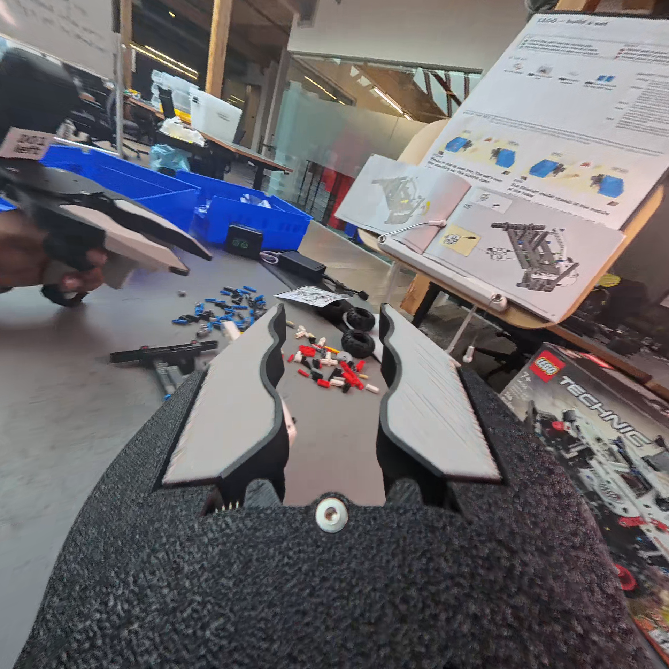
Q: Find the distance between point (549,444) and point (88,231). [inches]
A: 19.6
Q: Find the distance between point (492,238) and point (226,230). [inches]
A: 21.3
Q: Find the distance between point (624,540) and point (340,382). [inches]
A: 11.8
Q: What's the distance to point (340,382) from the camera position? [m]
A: 0.365
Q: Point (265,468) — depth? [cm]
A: 7.1
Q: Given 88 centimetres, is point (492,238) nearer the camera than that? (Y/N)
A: Y.
